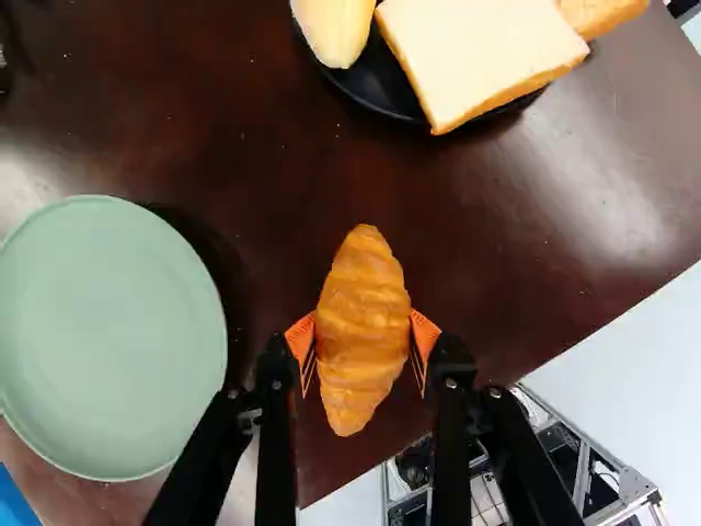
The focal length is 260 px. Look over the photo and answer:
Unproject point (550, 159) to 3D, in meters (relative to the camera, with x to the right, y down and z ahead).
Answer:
(0.158, -0.097, 0.217)

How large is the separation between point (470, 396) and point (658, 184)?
0.255m

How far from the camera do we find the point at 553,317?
22.1 centimetres

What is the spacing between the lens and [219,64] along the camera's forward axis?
9.07 inches

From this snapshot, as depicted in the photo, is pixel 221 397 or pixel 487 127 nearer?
pixel 221 397

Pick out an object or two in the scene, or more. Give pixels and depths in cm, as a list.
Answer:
- table [253, 144]: 23.1 cm
- green plate [111, 341]: 23.6 cm
- croissant [362, 334]: 15.2 cm

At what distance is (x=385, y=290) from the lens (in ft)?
0.522

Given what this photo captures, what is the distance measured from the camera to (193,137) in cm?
23.3

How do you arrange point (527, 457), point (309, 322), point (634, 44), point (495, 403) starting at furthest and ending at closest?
point (634, 44), point (309, 322), point (495, 403), point (527, 457)

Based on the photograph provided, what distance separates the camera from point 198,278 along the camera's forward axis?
0.220m

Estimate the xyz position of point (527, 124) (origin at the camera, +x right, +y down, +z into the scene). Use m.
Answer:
(0.139, -0.126, 0.218)

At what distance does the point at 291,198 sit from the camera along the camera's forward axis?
230 millimetres

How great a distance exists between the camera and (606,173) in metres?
0.215

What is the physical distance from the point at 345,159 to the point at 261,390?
0.621 ft

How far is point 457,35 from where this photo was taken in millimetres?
182

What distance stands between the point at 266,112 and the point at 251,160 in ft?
0.145

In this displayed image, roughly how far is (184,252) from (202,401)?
129 mm

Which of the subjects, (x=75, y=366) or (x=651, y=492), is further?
(x=651, y=492)
